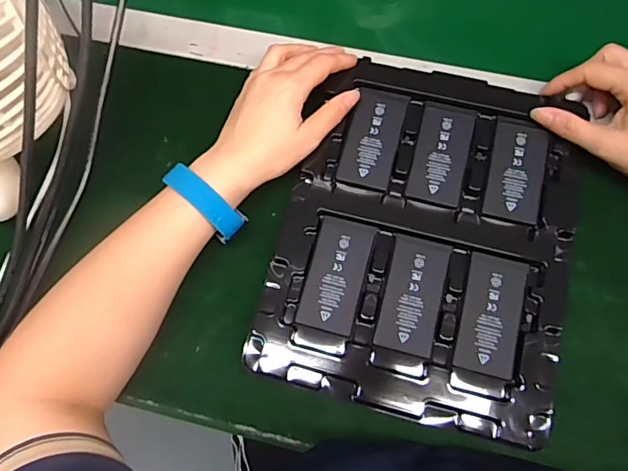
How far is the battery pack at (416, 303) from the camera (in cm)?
36.9
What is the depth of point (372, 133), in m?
0.40
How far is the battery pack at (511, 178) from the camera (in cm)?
38.6
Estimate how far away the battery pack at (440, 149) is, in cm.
39.7
